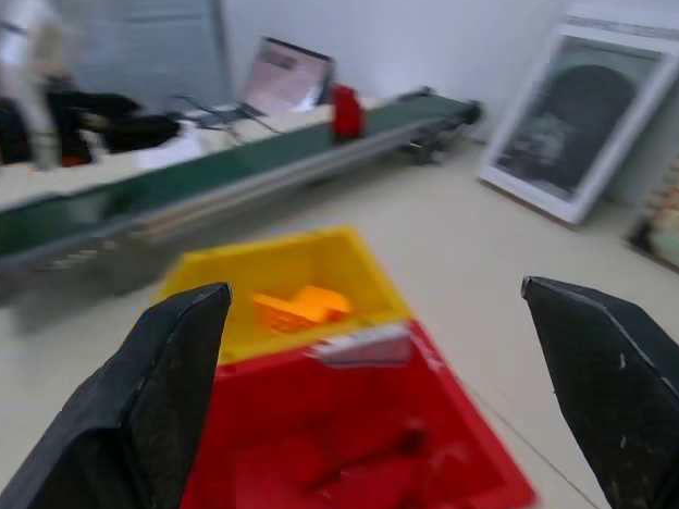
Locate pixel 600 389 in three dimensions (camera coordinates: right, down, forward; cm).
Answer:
(4.6, 2.4, 7.5)

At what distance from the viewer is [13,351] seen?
0.344 meters

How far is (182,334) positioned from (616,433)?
75 millimetres

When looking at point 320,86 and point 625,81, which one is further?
point 320,86

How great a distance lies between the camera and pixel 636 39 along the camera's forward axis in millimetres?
500

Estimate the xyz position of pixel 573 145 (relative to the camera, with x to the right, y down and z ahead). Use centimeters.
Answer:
(29.6, -13.8, 54.0)

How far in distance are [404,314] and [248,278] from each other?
0.139m

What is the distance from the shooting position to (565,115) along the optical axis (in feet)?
1.814

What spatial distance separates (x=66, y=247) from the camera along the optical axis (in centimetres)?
34.4

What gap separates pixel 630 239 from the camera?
0.502 meters

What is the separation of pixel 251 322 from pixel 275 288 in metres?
0.039

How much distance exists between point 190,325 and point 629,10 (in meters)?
0.644

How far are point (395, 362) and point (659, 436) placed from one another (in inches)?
8.58

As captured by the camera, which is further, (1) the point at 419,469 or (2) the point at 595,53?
(2) the point at 595,53

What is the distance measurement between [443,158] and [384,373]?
0.507 meters

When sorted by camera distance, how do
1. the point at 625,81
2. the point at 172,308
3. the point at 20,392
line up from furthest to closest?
1. the point at 625,81
2. the point at 20,392
3. the point at 172,308

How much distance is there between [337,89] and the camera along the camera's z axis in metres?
0.560

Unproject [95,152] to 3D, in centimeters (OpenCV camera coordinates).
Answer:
(-21.1, -8.8, 36.5)

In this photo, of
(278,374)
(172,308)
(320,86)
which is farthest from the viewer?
(320,86)

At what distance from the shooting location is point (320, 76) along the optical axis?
1147 mm

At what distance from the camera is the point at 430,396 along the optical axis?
25.0 centimetres

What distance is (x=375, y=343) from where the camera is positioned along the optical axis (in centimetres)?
25.8
